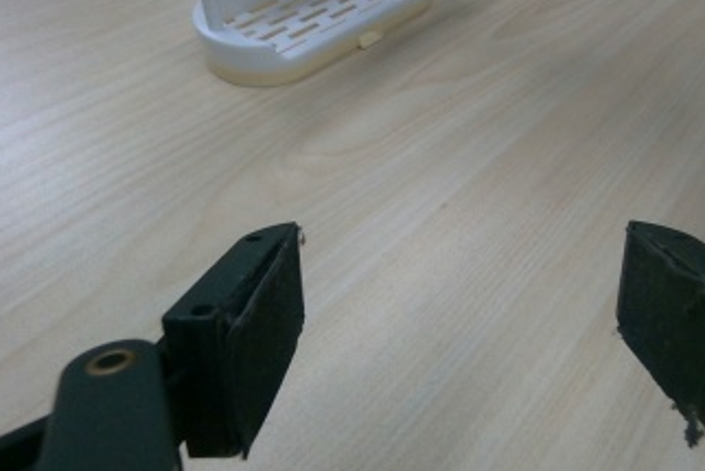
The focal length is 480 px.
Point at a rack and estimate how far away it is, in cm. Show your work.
Position in the image: (316, 14)
Opposite edges: (193, 19), (403, 19)
Span in pixels = 403 - 193 = 210 px
Actual span ≈ 12.2 cm
Distance = focal length × actual span / span in pixels = 480 × 12.2 / 210 = 27.9 cm
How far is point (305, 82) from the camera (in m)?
0.26
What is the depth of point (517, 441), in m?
0.16
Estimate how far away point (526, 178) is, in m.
0.23
